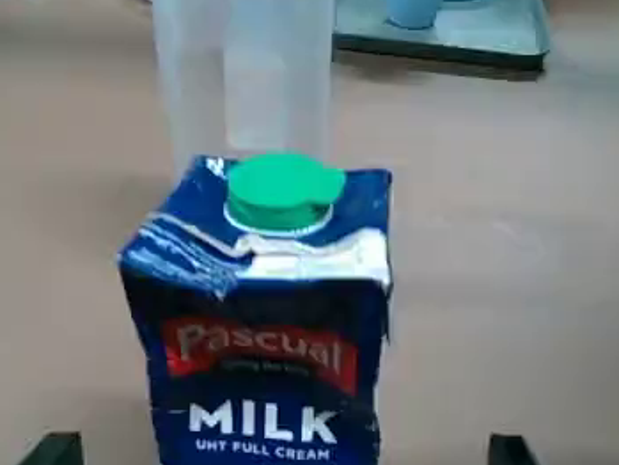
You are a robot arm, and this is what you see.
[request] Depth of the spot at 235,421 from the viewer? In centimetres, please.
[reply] 21.2 centimetres or so.
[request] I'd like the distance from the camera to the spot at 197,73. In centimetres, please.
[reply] I'd say 32.7 centimetres.
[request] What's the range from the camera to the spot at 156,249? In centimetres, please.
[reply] The camera is 18.0 centimetres from the spot at 156,249.
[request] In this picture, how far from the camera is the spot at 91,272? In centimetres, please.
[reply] The spot at 91,272 sits about 45.6 centimetres away.
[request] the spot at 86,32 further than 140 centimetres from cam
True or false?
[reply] False.
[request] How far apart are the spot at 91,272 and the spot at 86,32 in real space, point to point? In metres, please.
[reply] 0.391 metres
